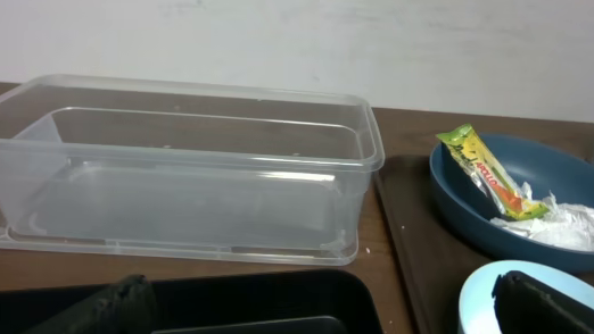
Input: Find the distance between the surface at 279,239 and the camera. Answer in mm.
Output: 318 millimeters
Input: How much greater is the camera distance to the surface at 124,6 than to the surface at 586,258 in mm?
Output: 265 millimeters
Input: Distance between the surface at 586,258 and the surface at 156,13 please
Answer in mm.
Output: 593 millimeters
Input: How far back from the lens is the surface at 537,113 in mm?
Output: 621 millimeters
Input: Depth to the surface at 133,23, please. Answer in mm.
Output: 555 millimeters
